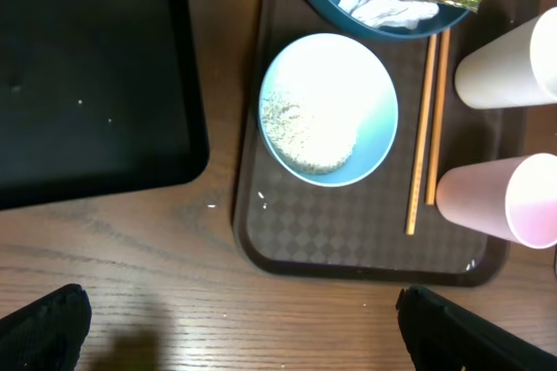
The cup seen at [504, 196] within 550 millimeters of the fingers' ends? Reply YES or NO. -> YES
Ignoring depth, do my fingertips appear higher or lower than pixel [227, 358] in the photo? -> In the photo, the fingertips appear higher than pixel [227, 358].
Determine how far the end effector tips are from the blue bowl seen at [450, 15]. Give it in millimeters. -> roughly 318 millimeters
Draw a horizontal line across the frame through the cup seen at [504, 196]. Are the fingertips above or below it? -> In the frame, the fingertips are below the cup seen at [504, 196].
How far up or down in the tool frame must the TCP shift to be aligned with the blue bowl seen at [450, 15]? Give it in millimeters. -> It's 78 millimeters up.
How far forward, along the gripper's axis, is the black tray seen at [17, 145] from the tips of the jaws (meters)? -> Close to 0.168 meters.
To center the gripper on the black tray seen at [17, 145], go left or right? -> My answer: left.
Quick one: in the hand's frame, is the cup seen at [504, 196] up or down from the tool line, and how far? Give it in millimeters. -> Go 47 millimeters down.
